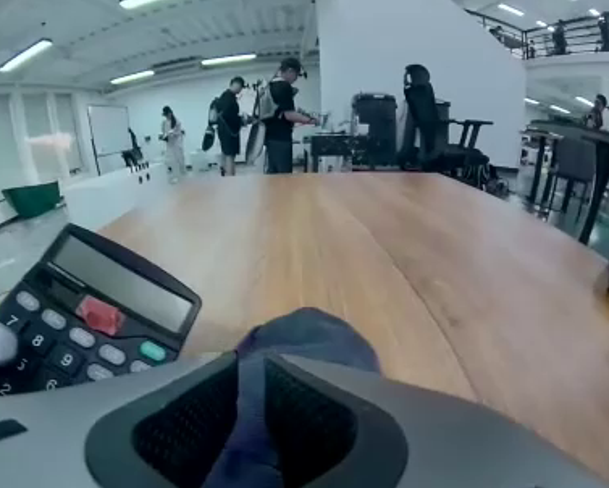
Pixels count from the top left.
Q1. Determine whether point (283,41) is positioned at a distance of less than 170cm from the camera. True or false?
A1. False

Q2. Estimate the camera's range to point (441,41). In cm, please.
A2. Approx. 283.8cm

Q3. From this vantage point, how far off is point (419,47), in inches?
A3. Approx. 110.2in

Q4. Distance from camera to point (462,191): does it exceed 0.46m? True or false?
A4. True

